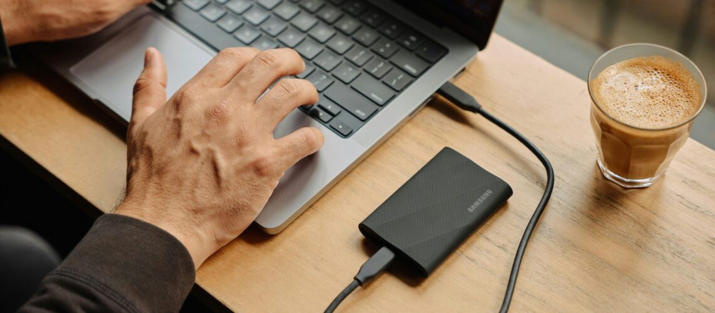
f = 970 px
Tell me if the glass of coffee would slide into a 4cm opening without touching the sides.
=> Nope
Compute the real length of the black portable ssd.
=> 8.3cm
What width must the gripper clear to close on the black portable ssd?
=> 5.2cm
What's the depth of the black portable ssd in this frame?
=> 61.2cm
